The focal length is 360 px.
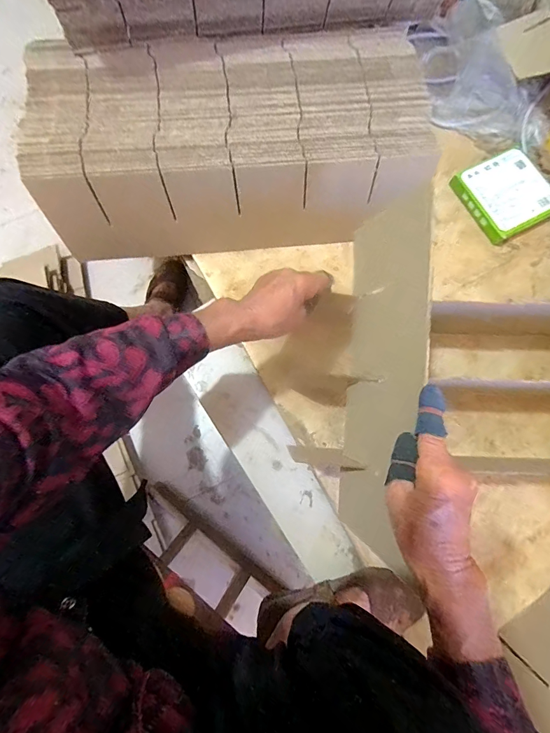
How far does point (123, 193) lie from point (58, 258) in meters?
0.476

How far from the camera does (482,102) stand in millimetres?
684

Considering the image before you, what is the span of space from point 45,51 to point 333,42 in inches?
17.65

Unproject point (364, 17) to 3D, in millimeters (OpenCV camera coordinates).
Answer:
(142, -553, 570)

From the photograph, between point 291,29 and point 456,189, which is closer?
point 291,29

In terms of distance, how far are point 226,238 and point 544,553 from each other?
66.9cm

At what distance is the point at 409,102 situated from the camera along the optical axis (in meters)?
0.510

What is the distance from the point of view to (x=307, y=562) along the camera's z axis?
527 mm

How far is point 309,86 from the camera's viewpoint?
52.3cm

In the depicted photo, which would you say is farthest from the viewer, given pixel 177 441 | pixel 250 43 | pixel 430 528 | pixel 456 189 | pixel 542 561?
pixel 177 441

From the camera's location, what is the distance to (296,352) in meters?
0.567

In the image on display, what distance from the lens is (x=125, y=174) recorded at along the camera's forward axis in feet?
1.623

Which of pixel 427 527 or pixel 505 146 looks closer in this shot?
pixel 427 527

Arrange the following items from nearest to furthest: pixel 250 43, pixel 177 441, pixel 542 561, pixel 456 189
pixel 542 561 → pixel 250 43 → pixel 456 189 → pixel 177 441

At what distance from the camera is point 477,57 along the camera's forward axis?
660 millimetres

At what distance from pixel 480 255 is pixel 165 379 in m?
0.578

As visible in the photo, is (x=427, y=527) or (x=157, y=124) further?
(x=157, y=124)

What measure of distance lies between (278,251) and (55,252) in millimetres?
605

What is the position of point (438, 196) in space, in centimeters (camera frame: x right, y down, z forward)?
(30.6, -31.7, 67.2)

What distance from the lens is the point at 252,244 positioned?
0.618 m

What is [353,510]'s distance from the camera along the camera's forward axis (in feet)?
1.715

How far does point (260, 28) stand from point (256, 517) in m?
0.865

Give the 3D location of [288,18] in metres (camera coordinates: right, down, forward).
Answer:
(0.021, -0.535, 0.553)
